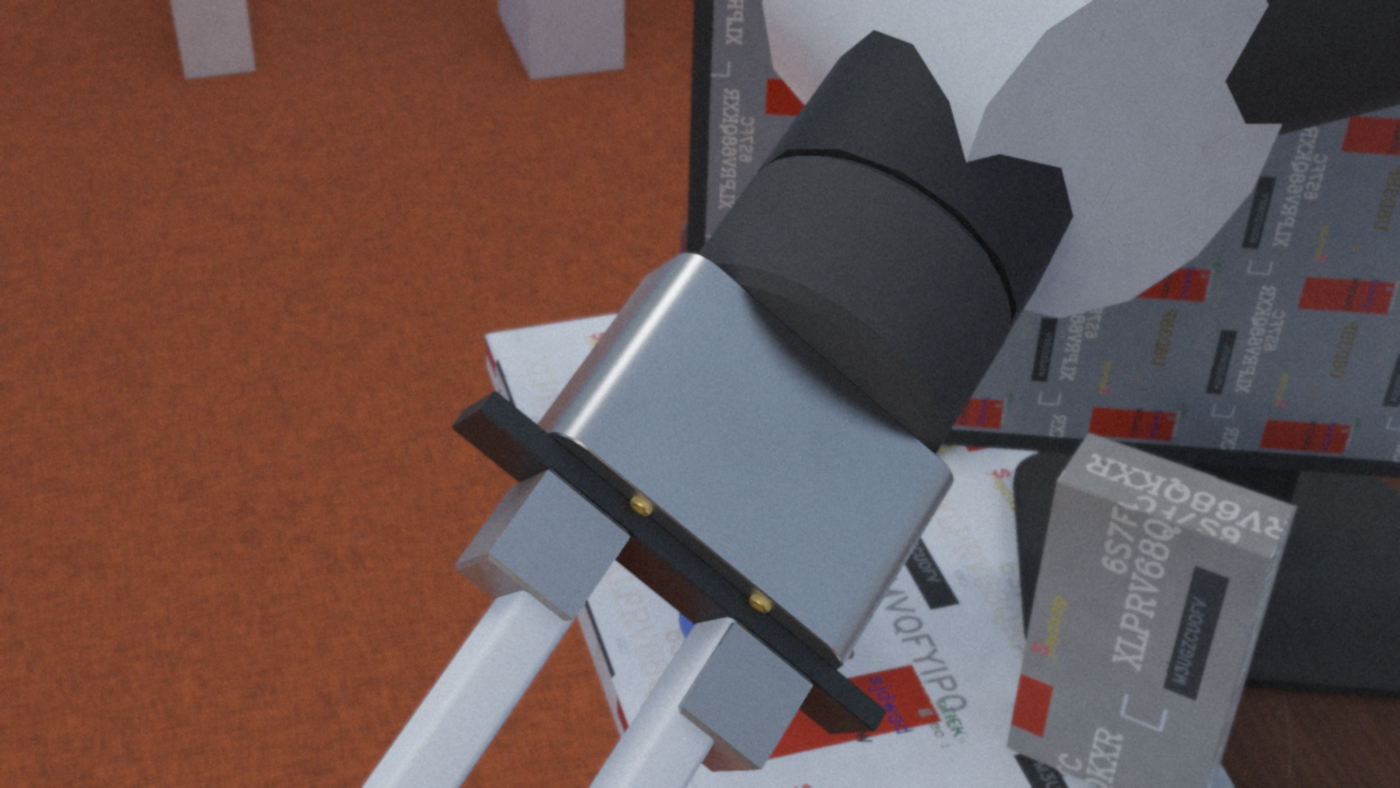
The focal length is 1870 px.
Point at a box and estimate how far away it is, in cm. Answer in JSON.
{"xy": [1144, 619], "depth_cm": 82.3}
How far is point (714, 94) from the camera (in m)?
0.853
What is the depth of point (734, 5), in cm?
82.5
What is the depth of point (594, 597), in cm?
98.7
